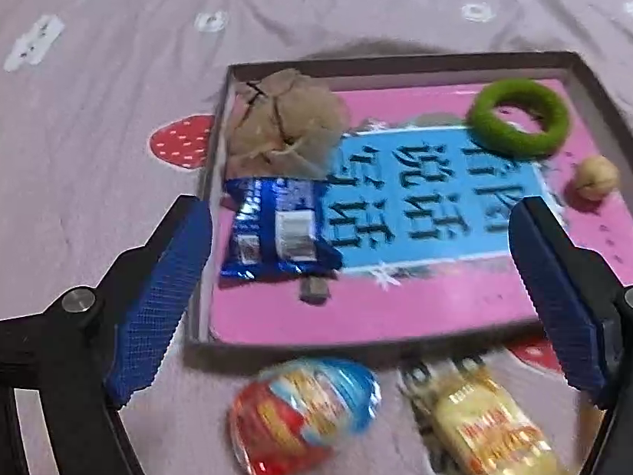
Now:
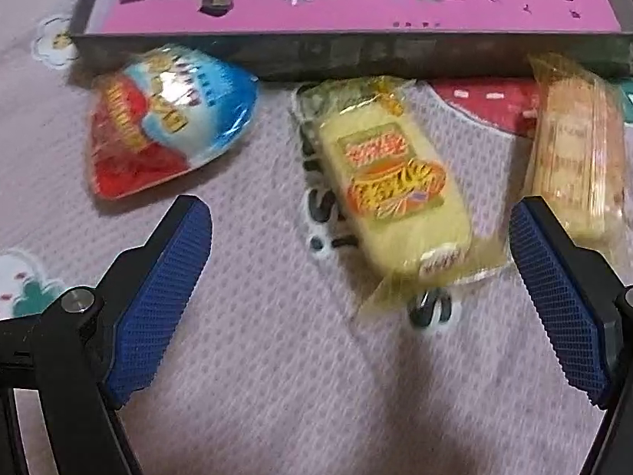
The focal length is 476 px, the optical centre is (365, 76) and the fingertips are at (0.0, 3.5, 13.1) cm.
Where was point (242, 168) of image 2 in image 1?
[366, 438]
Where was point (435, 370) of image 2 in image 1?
out of view
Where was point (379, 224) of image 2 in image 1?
out of view
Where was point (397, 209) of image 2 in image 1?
[508, 467]
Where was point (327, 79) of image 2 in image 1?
[424, 356]
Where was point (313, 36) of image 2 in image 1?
[417, 337]
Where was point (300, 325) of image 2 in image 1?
out of view
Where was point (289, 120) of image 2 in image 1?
[398, 394]
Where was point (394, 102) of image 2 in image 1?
[489, 378]
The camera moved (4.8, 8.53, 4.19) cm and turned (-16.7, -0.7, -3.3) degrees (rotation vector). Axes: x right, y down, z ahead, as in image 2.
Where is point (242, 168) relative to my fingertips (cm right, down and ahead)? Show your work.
Match in image 1: (366, 438)
Lens distortion: large, but it has little effect on this depth
Without the rotation = (366, 438) rotated by (16.7, 0.7, 3.3) degrees = (357, 254)
Parallax in x = 357 - 242 = 115 px
Pixels from centre = 357 - 365 = -8 px
Depth = (focal length * move right - pixels from centre * move ahead) / parallax = (476 * 4.8 - (-8) * 4.19) / 115 = (2284.8 - (-33.52)) / 115 = 2318.32 / 115 = 20.2 cm
Right of the camera ≈ -5.4 cm
Down from the camera ≈ 4.0 cm
Offset = (right, down, depth) - fingertips = (-5.4, 4.0, 20.2) - (0.0, 3.5, 13.1) = (-5.4, 0.5, 7.1) cm
Between the fingers? no
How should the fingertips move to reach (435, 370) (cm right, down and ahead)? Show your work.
Match in image 1: out of view, so can't triangulate
Depth by eye ≈ 14.2 cm
Right of the camera ≈ 2.5 cm
Down from the camera ≈ 10.3 cm
Offset = (right, down, depth) - fingertips = (2.5, 10.3, 14.2) - (0.0, 3.5, 13.1) = (2.5, 6.8, 1.1) cm
Between the fingers? no
